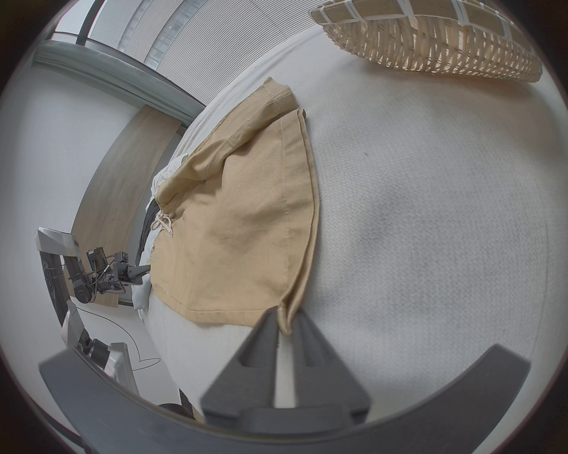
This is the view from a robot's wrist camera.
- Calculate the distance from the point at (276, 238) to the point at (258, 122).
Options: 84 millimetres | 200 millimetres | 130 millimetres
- 130 millimetres
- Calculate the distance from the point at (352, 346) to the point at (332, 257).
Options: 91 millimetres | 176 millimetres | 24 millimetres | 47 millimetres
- 47 millimetres
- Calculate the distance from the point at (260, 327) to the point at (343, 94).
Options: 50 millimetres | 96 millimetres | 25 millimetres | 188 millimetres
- 188 millimetres
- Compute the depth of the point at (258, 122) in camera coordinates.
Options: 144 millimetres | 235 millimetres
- 144 millimetres
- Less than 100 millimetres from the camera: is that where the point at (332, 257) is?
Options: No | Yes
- Yes
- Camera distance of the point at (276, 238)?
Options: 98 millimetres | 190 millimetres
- 98 millimetres
